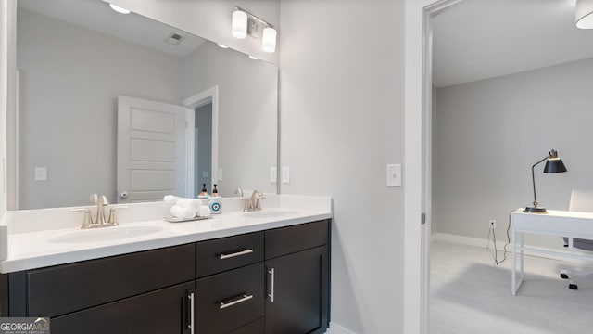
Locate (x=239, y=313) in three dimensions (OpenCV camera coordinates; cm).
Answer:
(-27, 70, 136)

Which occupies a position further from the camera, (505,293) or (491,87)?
(491,87)

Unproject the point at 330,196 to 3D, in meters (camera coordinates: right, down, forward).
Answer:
(0.23, 0.20, 1.93)

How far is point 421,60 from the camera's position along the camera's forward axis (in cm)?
151

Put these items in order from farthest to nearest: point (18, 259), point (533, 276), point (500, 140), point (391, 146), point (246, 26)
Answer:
1. point (500, 140)
2. point (533, 276)
3. point (246, 26)
4. point (391, 146)
5. point (18, 259)

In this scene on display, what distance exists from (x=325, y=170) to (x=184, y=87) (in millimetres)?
1069

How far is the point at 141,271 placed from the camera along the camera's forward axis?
1.04 metres

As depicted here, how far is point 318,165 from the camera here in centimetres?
200

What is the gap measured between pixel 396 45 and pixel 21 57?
183cm

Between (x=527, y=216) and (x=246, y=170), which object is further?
(x=527, y=216)

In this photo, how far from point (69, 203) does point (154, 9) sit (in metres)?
1.15

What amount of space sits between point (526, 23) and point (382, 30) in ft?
6.60

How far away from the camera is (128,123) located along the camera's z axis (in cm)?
157

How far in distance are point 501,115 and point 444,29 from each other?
6.96 ft

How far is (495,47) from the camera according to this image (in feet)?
10.6

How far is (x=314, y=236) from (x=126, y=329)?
1070 mm

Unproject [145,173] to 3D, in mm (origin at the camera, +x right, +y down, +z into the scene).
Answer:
(-870, 35, 1634)

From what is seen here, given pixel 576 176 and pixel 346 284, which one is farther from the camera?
pixel 576 176

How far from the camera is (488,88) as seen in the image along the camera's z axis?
4.27m

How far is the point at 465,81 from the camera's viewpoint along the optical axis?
4.41m

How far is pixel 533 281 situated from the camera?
2.93m

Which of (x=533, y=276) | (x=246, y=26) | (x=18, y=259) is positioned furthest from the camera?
(x=533, y=276)

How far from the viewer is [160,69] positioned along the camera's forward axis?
1705 millimetres
